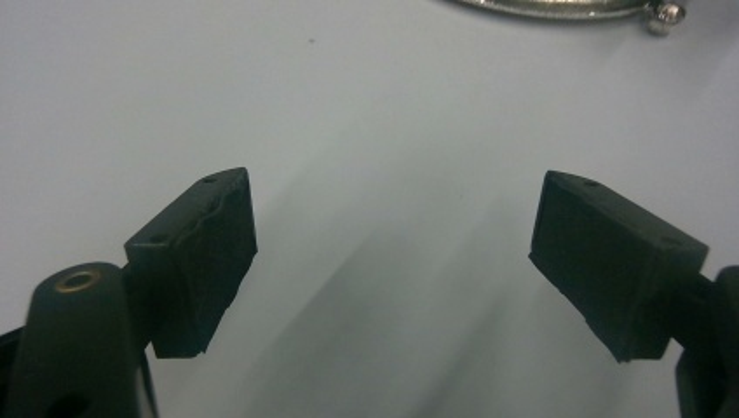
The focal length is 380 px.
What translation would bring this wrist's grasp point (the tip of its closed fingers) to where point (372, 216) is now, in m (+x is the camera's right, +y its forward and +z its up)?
(-0.004, 0.025, -0.007)

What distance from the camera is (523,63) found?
6.27 inches

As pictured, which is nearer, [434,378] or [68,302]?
[68,302]

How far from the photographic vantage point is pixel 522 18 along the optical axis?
0.17 m

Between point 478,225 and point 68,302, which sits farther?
point 478,225

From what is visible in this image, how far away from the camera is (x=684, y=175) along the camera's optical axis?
12.8 cm

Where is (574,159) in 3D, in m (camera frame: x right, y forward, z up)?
(0.073, 0.135, 0.018)

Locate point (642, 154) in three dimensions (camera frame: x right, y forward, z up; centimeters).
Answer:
(9.7, 13.3, 2.0)

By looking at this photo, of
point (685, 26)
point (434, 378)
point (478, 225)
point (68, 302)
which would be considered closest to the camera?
point (68, 302)

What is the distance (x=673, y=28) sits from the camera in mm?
160

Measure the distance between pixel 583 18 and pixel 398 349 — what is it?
164 millimetres

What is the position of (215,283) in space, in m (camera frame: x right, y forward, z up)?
(-0.034, 0.082, -0.016)

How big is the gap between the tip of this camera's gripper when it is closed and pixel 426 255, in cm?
2.9

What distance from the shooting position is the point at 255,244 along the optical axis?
103 mm

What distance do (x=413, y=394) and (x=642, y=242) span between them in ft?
0.23

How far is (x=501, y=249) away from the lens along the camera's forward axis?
122mm

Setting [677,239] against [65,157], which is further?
[65,157]

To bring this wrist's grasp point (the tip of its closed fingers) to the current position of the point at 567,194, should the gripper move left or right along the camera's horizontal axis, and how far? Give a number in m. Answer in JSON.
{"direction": "right", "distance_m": 0.041}

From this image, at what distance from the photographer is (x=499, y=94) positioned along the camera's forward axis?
0.15 m

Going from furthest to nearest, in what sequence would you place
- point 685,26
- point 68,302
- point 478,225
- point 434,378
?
1. point 685,26
2. point 478,225
3. point 434,378
4. point 68,302

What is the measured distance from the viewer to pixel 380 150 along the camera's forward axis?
0.15 m

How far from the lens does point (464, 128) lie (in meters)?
0.15

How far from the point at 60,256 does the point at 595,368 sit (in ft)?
0.59

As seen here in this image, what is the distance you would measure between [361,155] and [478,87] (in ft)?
0.19

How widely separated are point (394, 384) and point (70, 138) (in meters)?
0.17

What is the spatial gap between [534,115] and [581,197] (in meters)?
0.07

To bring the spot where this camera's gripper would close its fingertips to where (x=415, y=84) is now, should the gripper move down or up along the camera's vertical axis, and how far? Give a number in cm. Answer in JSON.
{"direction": "up", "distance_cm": 4.8}
